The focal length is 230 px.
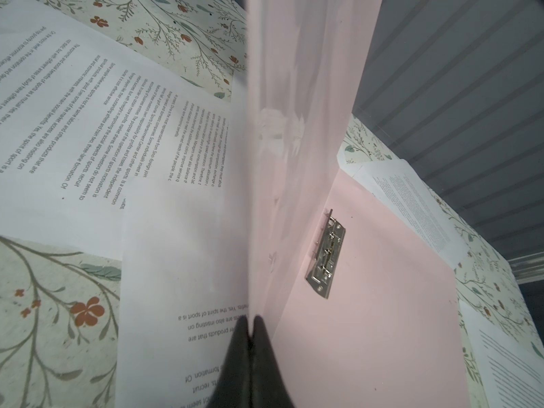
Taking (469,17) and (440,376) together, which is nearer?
(440,376)

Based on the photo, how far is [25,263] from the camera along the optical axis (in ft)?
0.380

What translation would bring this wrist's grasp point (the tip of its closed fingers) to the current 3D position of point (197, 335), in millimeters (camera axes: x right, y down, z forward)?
(-40, 33, 56)

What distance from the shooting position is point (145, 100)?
0.214 m

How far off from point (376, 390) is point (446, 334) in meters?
0.160

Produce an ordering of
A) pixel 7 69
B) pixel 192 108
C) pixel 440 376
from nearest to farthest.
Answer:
pixel 7 69, pixel 192 108, pixel 440 376

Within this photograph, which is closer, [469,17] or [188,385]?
[188,385]

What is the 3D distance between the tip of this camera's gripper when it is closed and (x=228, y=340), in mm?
80

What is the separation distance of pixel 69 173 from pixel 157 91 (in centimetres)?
12.4

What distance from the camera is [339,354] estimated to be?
0.206 metres

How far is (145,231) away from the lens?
0.524 ft

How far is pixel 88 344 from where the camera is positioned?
11.8 cm

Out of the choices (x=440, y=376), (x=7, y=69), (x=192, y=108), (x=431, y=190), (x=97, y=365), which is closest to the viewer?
(x=97, y=365)

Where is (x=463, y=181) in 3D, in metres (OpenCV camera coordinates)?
(0.433, -0.050, 0.567)

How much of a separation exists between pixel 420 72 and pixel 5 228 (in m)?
0.622

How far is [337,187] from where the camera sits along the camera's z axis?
1.088 ft

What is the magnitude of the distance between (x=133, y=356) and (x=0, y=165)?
138 millimetres

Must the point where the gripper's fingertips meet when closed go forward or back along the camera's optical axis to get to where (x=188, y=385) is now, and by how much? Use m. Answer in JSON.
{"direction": "forward", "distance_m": 0.041}

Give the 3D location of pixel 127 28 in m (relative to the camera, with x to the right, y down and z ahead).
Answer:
(-0.168, -0.191, 0.246)

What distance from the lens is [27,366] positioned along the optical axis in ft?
0.334

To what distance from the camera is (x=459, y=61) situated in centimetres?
44.7

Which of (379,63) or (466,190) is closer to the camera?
(379,63)

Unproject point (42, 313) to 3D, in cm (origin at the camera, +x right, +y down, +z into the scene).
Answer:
(-12.2, 5.5, 11.2)

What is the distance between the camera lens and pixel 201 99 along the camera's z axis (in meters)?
0.261

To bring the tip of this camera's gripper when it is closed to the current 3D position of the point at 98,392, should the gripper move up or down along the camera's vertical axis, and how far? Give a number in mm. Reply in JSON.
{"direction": "down", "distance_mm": 43}

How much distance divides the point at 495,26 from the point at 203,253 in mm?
570

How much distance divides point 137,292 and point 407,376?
25.9 centimetres
